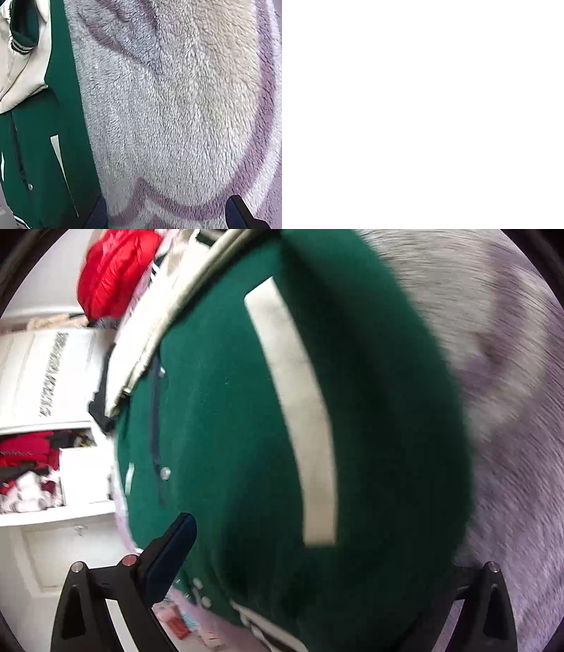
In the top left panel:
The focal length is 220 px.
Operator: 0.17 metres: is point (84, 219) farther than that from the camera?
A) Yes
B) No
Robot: B
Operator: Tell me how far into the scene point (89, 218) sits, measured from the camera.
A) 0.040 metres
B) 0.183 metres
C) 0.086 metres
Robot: C
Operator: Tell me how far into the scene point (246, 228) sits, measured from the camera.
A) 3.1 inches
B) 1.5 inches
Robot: A
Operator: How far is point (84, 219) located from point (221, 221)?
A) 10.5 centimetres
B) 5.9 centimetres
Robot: A
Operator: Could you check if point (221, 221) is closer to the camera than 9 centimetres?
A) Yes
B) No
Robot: B
